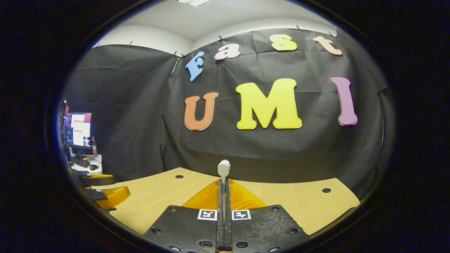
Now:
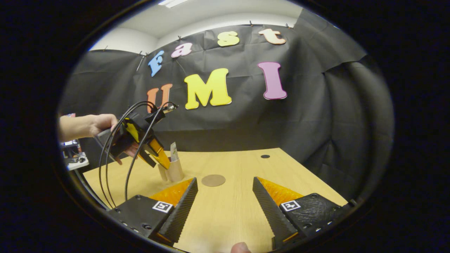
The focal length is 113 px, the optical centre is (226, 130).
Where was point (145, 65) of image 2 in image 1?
[181, 67]
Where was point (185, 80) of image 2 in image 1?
[237, 89]
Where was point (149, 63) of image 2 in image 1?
[186, 65]
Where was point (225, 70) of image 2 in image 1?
[293, 81]
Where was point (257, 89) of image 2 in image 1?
[332, 111]
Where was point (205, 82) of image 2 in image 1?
[266, 95]
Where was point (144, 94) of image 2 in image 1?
[181, 102]
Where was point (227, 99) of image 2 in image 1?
[297, 121]
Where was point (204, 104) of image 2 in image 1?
[264, 124]
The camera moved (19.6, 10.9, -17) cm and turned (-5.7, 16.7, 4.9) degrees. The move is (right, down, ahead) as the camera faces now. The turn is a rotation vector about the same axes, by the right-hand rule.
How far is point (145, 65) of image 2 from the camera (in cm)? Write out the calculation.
Same point in image 1: (181, 67)
Lens distortion: too large to triangulate
Estimated depth ≈ 94.4 cm
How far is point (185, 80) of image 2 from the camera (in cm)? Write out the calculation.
Same point in image 1: (237, 89)
Lens distortion: too large to triangulate
Estimated depth ≈ 83.4 cm
